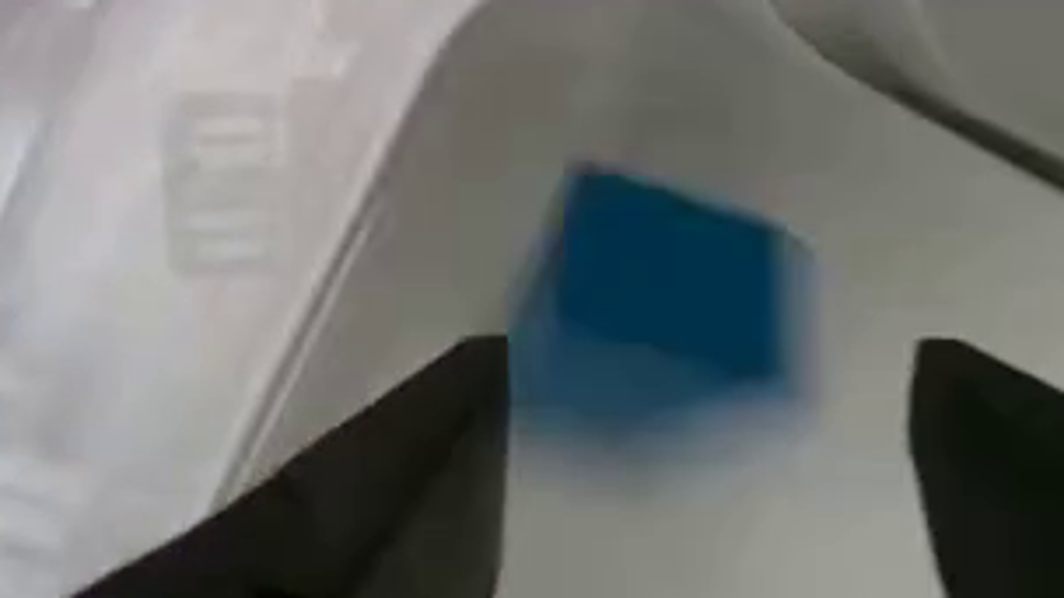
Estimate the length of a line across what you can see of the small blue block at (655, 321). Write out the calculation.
Physical span ≈ 3.8 cm
Edge pixels: (652, 426), (659, 185)
Span in the image = √((659 - 652)² + (426 - 185)²) = 241 px
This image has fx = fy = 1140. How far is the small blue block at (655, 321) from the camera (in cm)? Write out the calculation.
Depth = focal length × physical span / span in the image = 1140 × 3.8 / 241 = 18.0 cm
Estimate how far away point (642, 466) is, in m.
0.21
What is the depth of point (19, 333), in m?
0.19
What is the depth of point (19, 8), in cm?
18.0
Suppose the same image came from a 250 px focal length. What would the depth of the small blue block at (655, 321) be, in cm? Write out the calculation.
Depth = focal length × physical span / span in the image = 250 × 3.8 / 241 = 3.9 cm
